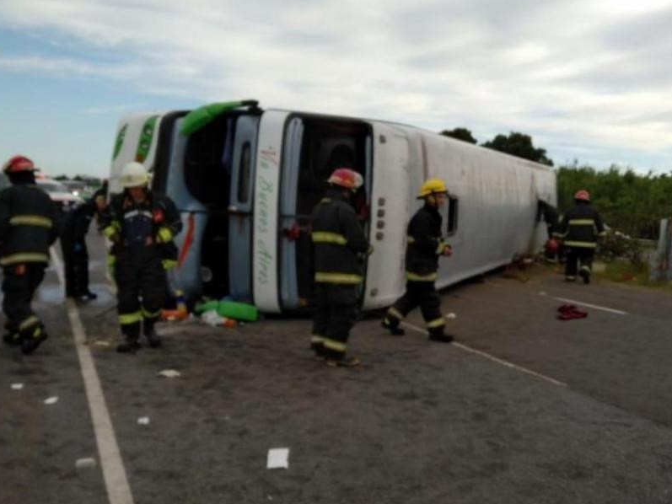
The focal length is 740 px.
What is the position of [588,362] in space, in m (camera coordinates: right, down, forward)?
(2.59, 1.14, 7.42)

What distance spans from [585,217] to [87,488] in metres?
11.7

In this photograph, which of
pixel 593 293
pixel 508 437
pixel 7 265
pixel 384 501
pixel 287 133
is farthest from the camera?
pixel 593 293

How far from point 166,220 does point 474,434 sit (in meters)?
3.88

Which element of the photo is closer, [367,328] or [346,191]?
[346,191]

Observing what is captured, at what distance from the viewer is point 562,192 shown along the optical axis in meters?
30.0

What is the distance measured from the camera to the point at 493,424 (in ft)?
17.2

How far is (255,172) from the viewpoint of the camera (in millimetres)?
8773

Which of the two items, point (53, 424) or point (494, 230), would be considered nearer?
point (53, 424)

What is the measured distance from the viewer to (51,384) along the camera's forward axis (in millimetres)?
6022

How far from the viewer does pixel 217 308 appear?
352 inches

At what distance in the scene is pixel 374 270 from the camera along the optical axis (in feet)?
29.5

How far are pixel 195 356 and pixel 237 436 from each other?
237 centimetres

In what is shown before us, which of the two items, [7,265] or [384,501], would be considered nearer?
[384,501]

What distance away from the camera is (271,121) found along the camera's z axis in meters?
8.72

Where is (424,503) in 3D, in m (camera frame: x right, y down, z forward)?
(0.47, 1.34, 3.89)

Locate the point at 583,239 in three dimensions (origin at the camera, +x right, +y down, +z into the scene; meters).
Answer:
(4.79, -0.24, 14.02)

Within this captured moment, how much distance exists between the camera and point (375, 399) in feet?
19.1

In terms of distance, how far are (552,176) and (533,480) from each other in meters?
16.8

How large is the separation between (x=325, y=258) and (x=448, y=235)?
4.39 meters

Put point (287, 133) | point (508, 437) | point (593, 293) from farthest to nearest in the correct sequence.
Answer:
1. point (593, 293)
2. point (287, 133)
3. point (508, 437)

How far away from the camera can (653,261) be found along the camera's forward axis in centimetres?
1522

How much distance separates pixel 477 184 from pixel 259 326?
5260 millimetres
